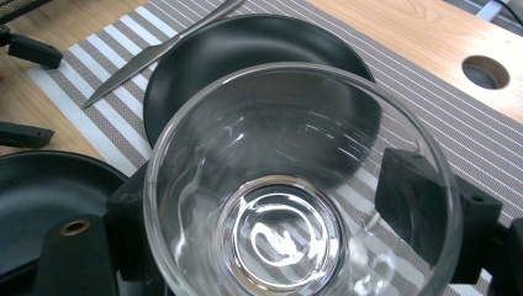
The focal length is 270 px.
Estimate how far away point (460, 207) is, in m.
0.066
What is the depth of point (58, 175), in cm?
21.1
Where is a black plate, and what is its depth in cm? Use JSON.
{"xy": [246, 41], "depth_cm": 29.1}
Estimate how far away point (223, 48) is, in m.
0.287
